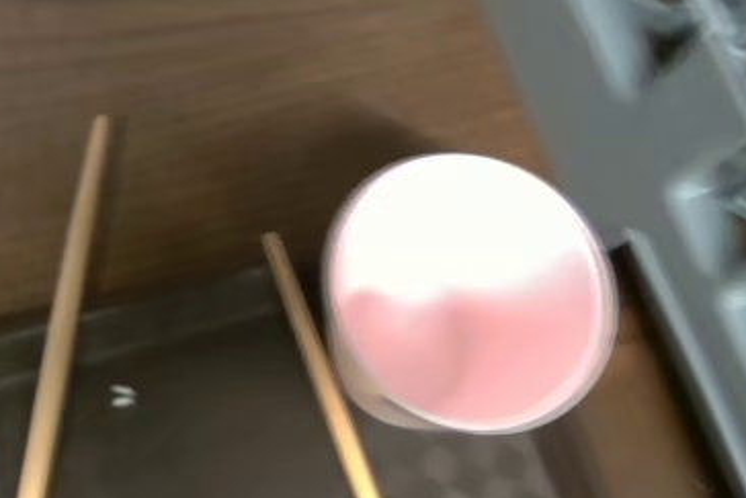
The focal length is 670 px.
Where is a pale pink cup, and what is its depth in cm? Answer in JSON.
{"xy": [466, 269], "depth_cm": 22.4}
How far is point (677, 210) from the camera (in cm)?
22.8
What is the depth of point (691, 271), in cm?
23.0
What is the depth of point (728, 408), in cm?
23.2
